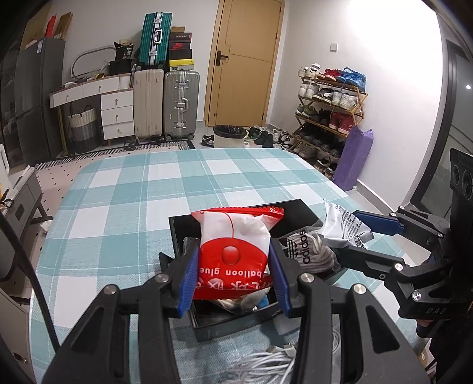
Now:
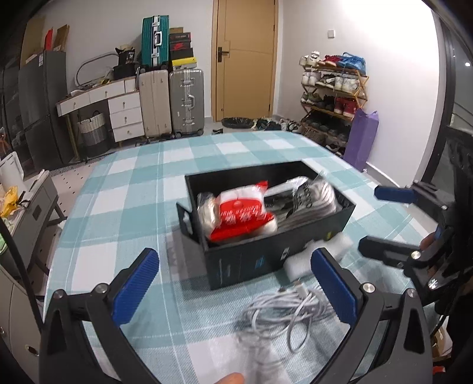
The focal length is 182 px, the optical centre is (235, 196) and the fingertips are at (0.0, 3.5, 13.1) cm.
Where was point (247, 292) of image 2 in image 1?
[234, 344]
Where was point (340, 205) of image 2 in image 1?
[338, 263]
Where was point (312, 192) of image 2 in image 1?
[310, 243]
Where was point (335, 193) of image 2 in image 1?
[335, 253]
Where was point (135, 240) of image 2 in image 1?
[116, 277]
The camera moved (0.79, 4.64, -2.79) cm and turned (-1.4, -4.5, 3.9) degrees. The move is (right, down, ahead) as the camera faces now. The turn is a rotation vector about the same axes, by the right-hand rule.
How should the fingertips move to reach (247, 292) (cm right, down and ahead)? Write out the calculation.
Same point in image 1: (234, 344)
Lens distortion: too large to triangulate
Depth ≈ 17.2 cm
Right of the camera ≈ 1.3 cm
Down from the camera ≈ 10.1 cm
From the fingertips = (right, down, depth) − fingertips = (1.3, 10.1, 17.2) − (0.0, 3.5, 13.1) = (1.3, 6.6, 4.1) cm
Between the fingers? no
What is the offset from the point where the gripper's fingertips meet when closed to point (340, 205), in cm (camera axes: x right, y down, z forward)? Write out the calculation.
Same point in image 1: (338, 263)
Lens distortion: too large to triangulate
Depth ≈ 19.7 cm
Right of the camera ≈ 12.8 cm
Down from the camera ≈ 1.1 cm
From the fingertips = (right, down, depth) − fingertips = (12.8, 1.1, 19.7) − (0.0, 3.5, 13.1) = (12.8, -2.4, 6.6) cm
Between the fingers? no
